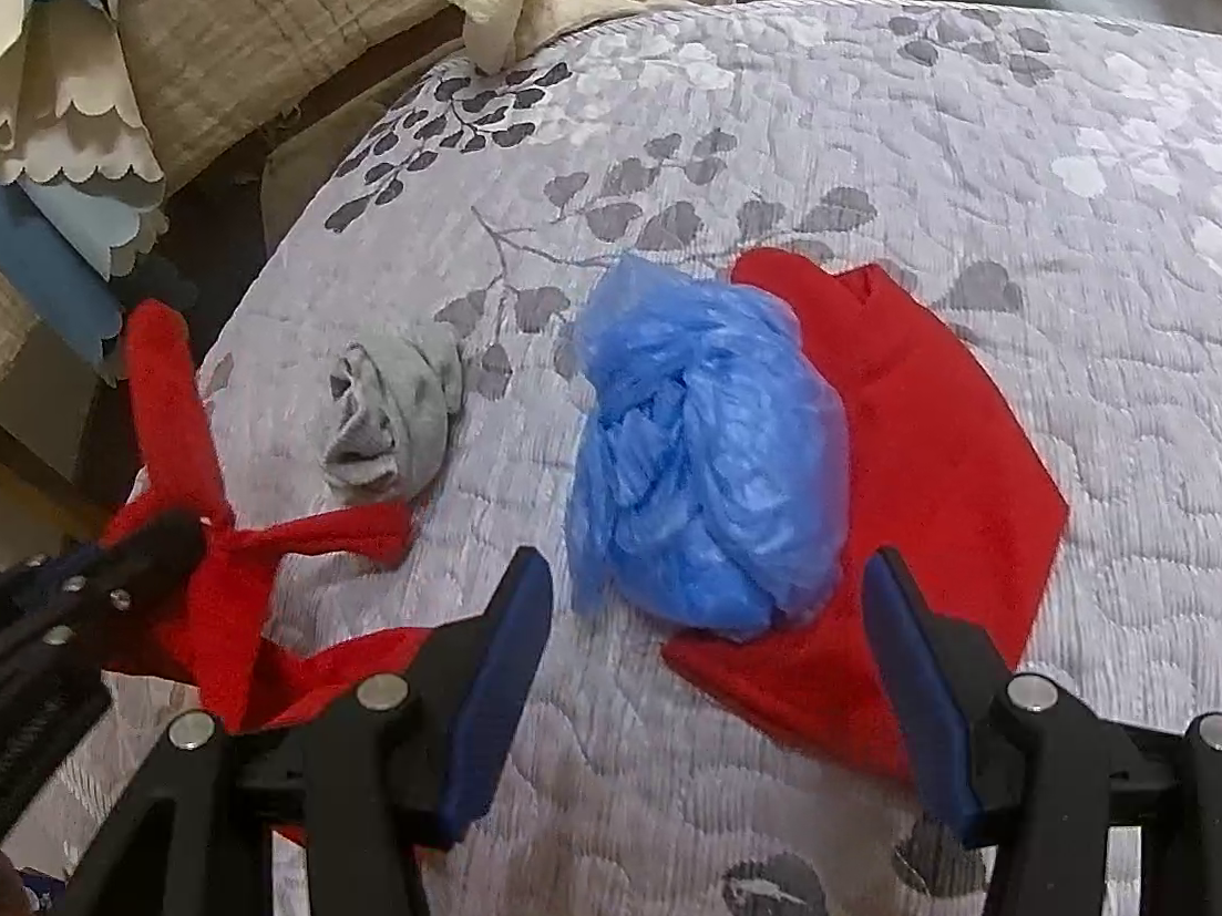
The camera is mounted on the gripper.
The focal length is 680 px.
Find the true width of the blue plastic bag at 712,466. Use meters. No need to be exact. Answer: 0.06 metres
Checking: how far is the blue plastic bag at 712,466 from my camera right now, in meters? No need to be exact. Answer: 0.14 metres
I'd like the distance from the camera to the leaf-patterned quilt at 681,912. Use meters. No need to be exact. Answer: 0.13 metres
